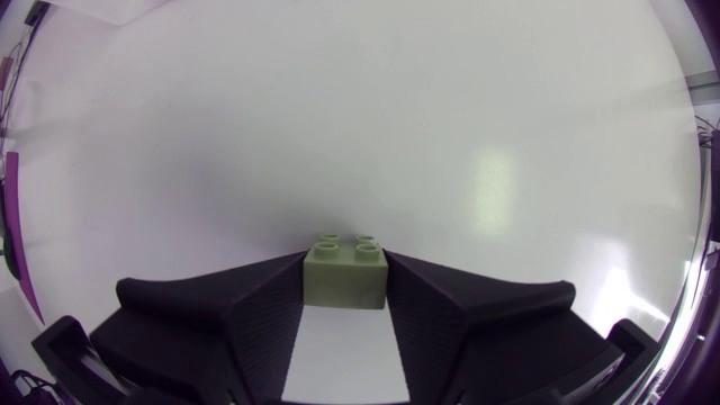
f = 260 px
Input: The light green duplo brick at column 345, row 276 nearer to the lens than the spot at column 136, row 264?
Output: yep
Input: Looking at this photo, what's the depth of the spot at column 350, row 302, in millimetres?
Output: 121 millimetres
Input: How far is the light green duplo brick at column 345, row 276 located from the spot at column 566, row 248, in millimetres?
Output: 176 millimetres
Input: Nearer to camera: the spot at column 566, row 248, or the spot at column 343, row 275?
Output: the spot at column 343, row 275
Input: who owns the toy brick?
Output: can't tell from the photo
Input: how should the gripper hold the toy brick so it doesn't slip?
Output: squeeze it firmly by opposite sides
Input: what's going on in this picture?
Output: a black two-fingered gripper is holding a pale green studded toy brick over a plain white surface.
